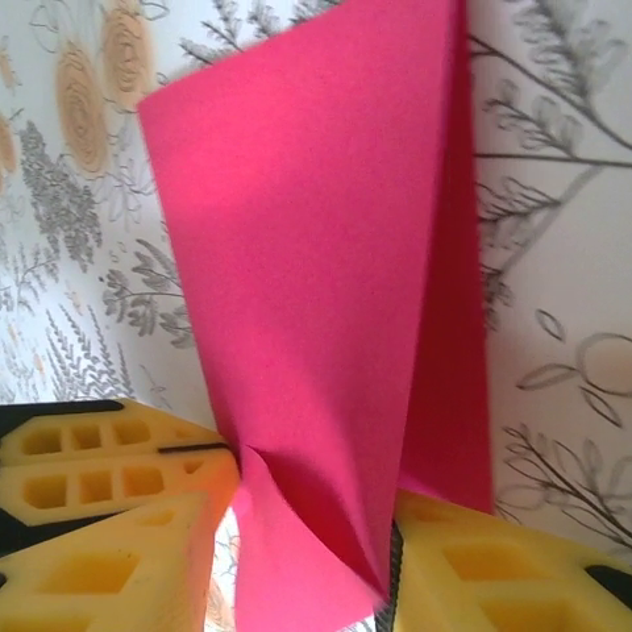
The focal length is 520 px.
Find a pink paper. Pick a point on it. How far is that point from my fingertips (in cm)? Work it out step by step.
Where the fingertips would meet: at (292, 511), depth ~ 9.3 cm
Pink paper: at (298, 150), depth ~ 9.8 cm
Ahead = object depth - fingertip depth = 9.8 - 9.3 = 0.5 cm
Right of the fingertips ~ 0.1 cm
Down from the fingertips ~ -6.7 cm
Distance = sqrt(ahead**2 + right**2 + down**2) = sqrt(0.5**2 + 0.1**2 + (-6.7)**2) = 6.7 cm
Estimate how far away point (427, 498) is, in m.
0.083
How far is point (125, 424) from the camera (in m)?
0.154
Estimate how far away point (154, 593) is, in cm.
5.8
